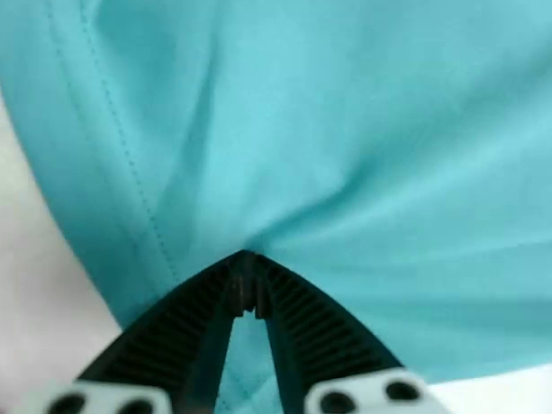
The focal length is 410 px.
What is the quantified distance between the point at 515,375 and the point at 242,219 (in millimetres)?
108

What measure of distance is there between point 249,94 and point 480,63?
6.4 cm

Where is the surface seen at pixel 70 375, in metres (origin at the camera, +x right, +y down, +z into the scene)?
(-0.072, 0.059, 0.143)

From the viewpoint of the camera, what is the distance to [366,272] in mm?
129

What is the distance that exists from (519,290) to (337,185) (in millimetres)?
70

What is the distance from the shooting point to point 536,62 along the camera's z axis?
112 millimetres

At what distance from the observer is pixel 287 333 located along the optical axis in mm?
93

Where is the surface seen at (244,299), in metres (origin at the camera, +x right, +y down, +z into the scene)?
(-0.009, 0.027, 0.117)

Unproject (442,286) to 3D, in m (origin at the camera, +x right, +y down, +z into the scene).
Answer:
(0.054, 0.026, 0.132)

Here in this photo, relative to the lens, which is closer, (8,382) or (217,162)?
(217,162)

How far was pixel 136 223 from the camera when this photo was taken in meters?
0.121

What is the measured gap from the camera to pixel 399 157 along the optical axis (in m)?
0.119

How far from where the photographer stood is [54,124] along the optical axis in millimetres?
110

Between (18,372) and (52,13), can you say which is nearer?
(52,13)

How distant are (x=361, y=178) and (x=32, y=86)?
0.306 ft

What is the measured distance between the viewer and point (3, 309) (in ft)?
0.440

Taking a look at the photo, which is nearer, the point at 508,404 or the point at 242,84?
the point at 242,84

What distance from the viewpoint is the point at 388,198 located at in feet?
0.398

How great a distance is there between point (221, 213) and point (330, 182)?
0.110 feet

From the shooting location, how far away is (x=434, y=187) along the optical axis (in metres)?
0.121
